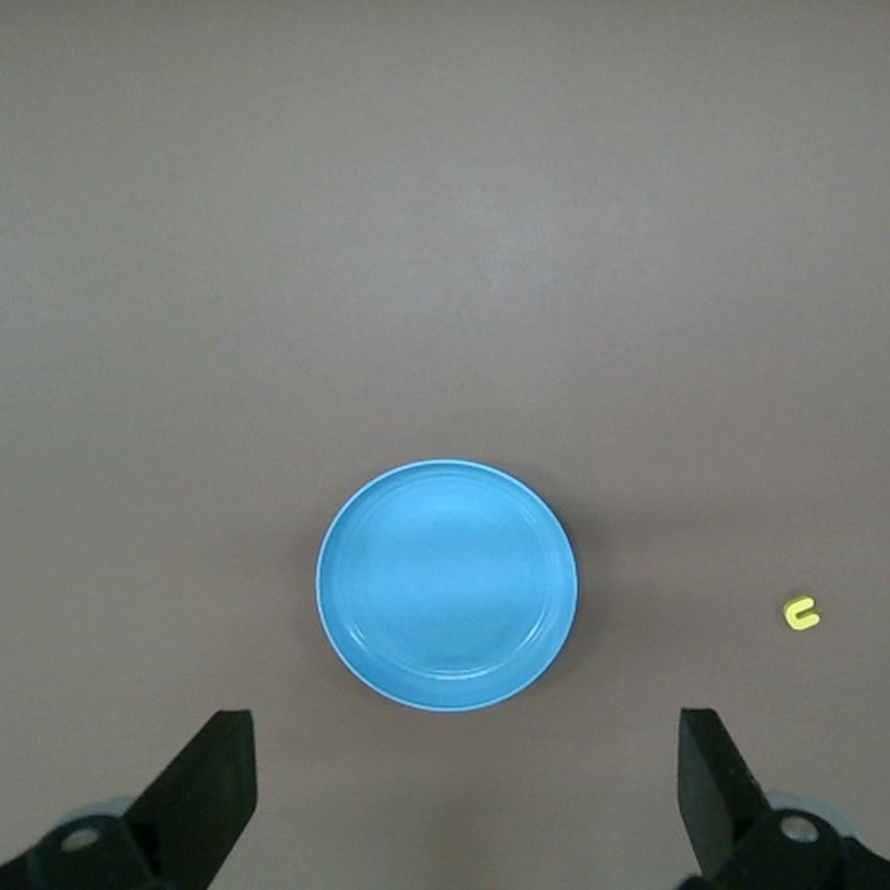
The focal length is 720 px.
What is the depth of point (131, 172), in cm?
52.8
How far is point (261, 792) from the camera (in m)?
0.593
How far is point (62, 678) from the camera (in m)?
0.580
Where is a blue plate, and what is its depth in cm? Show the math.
Location: (447, 581)
Edge pixels: (319, 585), (576, 585)
Size in pixels = 576 - 319 = 257 px
Actual size ≈ 19.7 cm
Distance from the camera = focal length · actual size / size in pixels = 720 · 19.7 / 257 = 55.2 cm
